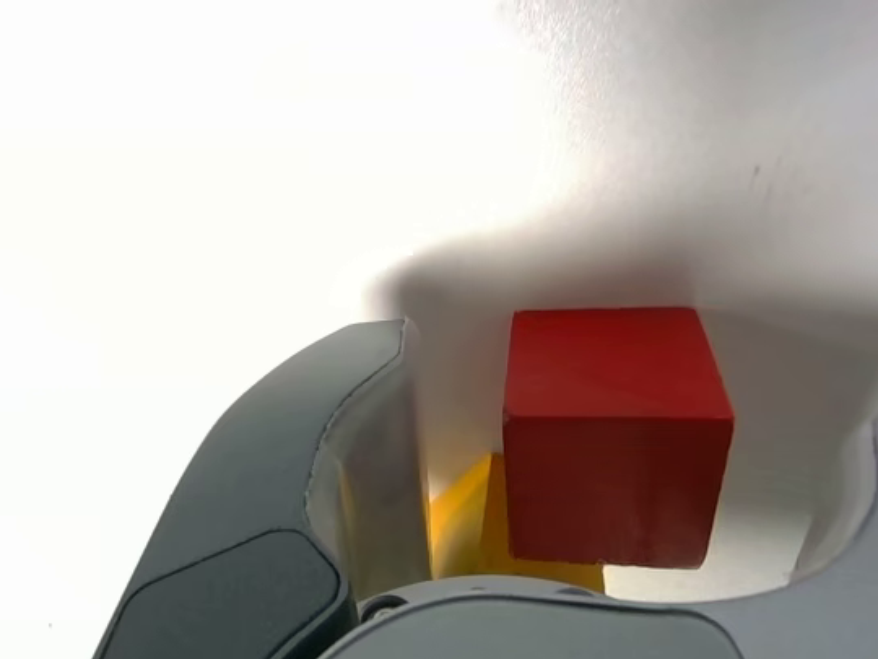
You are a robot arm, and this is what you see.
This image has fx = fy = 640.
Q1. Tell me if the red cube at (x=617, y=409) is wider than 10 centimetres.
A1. No.

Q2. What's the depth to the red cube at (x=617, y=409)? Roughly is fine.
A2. 4 inches.

